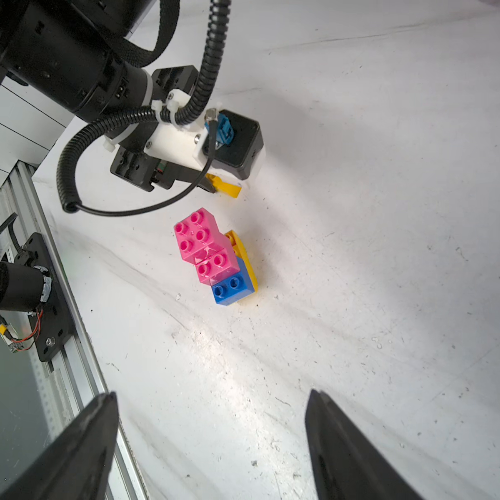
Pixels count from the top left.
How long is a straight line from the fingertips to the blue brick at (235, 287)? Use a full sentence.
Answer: The blue brick at (235, 287) sits 14.8 centimetres from the gripper's fingertips.
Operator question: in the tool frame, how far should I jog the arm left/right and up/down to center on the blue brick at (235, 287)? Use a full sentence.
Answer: The sideways and vertical offset from the gripper's axis to the blue brick at (235, 287) is 1.9 centimetres to the right and 4.6 centimetres down.
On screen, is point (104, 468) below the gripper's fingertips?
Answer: Yes.
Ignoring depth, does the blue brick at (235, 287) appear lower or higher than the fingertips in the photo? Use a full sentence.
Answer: In the photo, the blue brick at (235, 287) appears higher than the fingertips.
